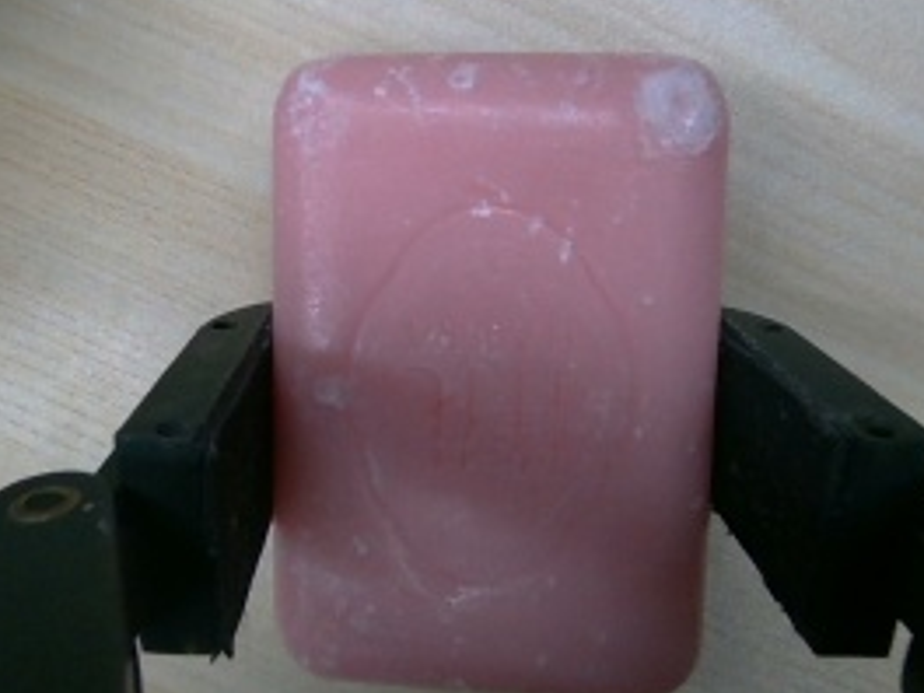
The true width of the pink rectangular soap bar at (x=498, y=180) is 4.7 cm.
